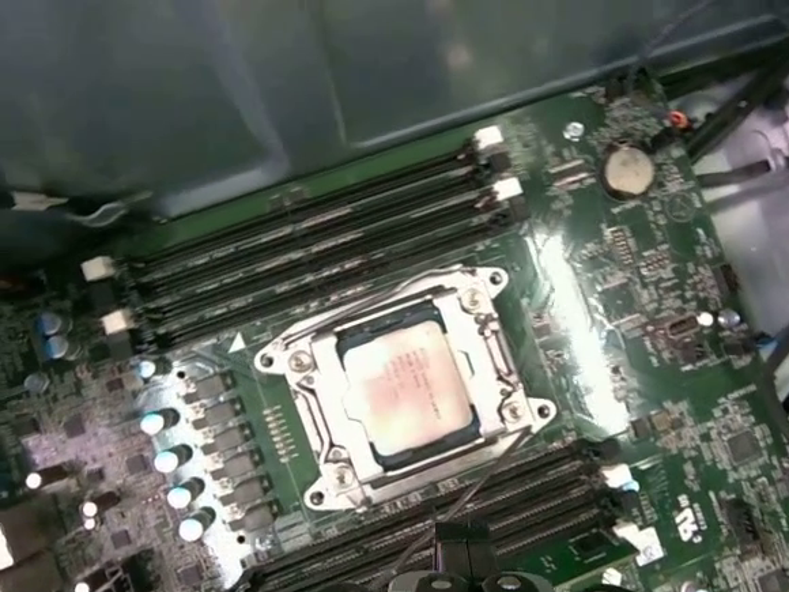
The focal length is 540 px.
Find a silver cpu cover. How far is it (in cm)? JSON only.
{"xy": [321, 410], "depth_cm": 20.3}
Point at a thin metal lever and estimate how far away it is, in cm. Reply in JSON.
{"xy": [476, 485], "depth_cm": 21.0}
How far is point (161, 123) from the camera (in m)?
0.147
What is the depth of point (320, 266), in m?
0.207
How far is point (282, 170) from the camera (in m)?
0.203
